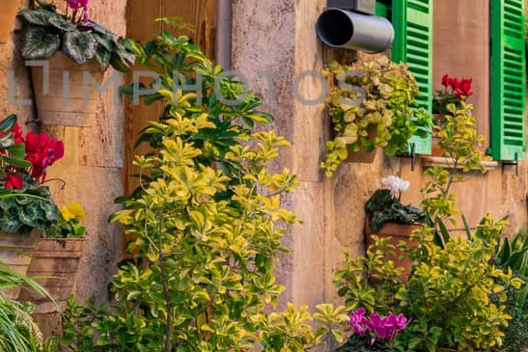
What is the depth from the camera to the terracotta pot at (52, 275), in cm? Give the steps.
Opposite edges: (61, 237), (40, 314)
True span across the view: about 22.7 cm
Span in pixels = sqrt((61 - 40)^2 + (314 - 237)^2) = 80 px
Focal length: about 1650 px
Depth = focal length * true span / span in pixels = 1650 * 22.7 / 80 = 468.2 cm
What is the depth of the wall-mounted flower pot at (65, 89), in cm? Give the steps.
Opposite edges: (29, 72), (105, 72)
True span across the view: about 22.8 cm
Span in pixels = 105 - 29 = 76 px
Depth = focal length * true span / span in pixels = 1650 * 22.8 / 76 = 495.0 cm
